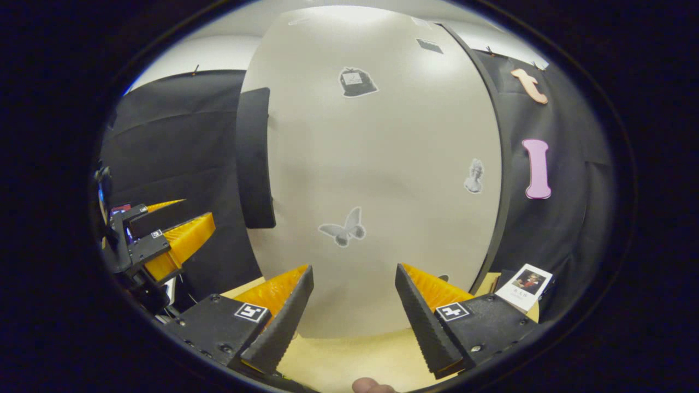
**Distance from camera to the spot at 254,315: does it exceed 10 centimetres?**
nope

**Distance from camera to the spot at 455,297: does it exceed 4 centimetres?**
yep

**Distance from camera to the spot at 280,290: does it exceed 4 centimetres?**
yep

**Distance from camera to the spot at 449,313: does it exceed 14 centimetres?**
nope

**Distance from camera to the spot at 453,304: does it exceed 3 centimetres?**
yep

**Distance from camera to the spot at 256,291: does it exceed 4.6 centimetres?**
yep

